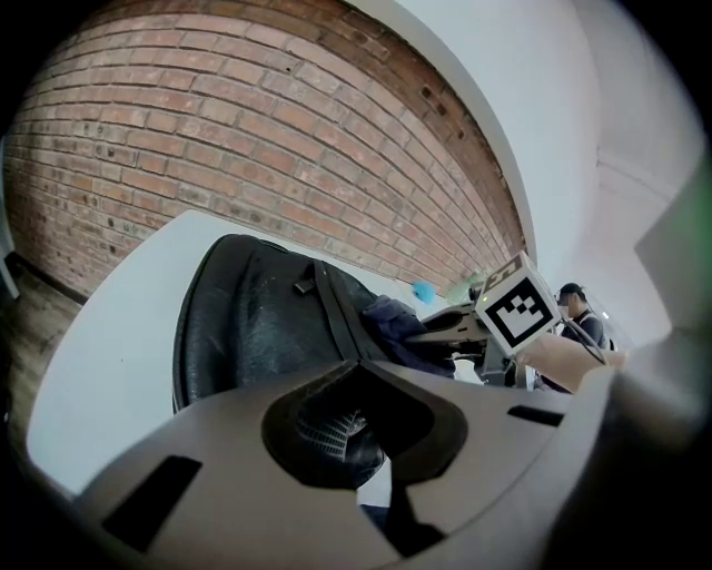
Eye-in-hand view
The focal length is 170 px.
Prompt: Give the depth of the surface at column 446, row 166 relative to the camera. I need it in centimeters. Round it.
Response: 49

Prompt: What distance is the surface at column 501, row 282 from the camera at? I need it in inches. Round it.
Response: 5

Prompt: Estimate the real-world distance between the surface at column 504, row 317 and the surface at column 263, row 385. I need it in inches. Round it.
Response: 8

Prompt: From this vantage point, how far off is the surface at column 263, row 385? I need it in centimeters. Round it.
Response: 6

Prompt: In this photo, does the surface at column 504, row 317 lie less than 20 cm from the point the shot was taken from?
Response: yes

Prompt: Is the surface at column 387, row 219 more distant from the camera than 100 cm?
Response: no

